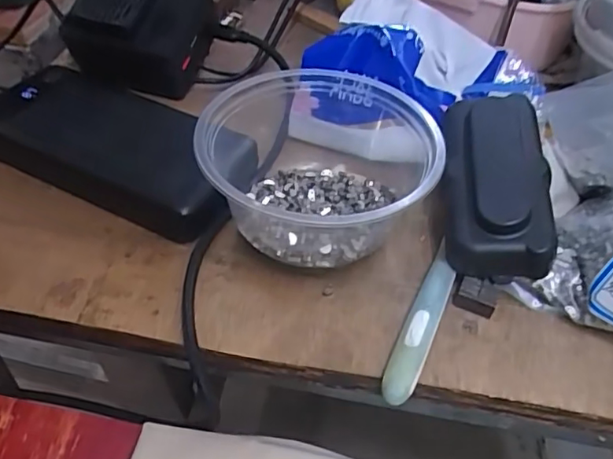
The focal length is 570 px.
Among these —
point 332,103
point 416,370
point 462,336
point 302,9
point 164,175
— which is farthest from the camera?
point 302,9

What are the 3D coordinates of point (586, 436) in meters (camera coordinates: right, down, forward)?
(0.144, 0.106, 0.291)

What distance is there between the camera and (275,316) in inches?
10.39

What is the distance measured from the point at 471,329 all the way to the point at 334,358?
0.07 m

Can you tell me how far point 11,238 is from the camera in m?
0.29

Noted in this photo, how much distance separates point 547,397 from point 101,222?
0.23 metres

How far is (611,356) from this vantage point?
257 millimetres

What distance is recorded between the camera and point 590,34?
1.101 feet

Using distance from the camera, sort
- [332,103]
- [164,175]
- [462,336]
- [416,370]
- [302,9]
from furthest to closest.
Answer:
[302,9] > [332,103] > [164,175] > [462,336] > [416,370]

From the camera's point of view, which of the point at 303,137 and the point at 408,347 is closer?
the point at 408,347

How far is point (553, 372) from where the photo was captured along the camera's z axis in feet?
0.82

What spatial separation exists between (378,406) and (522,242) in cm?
11.8

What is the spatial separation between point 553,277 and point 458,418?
9.0 centimetres

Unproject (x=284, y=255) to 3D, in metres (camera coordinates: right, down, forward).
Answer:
(-0.010, 0.012, 0.267)

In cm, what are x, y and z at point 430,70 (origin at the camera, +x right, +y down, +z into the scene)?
(7.5, -9.6, 34.3)

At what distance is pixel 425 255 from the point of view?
293 millimetres

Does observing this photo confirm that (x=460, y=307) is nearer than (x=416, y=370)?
No

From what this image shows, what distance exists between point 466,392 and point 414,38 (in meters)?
0.18

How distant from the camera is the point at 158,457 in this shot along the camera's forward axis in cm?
24.7

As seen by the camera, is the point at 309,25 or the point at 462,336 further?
the point at 309,25

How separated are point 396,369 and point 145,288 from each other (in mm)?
124

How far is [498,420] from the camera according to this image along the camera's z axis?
11.59 inches

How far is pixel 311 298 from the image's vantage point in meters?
0.27
